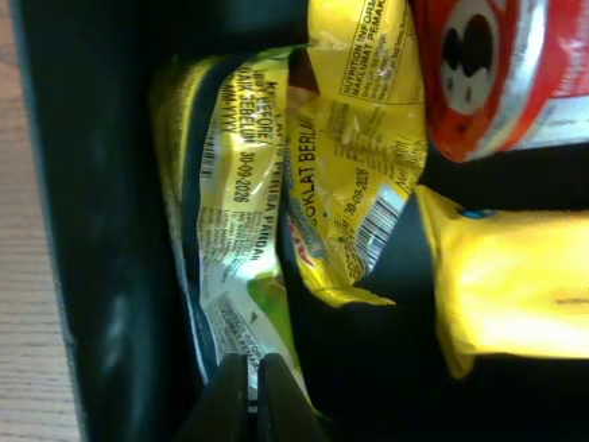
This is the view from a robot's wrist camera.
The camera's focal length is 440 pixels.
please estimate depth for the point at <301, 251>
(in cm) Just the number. 12.9
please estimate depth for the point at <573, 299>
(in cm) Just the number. 12.2
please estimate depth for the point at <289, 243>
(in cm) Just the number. 13.4
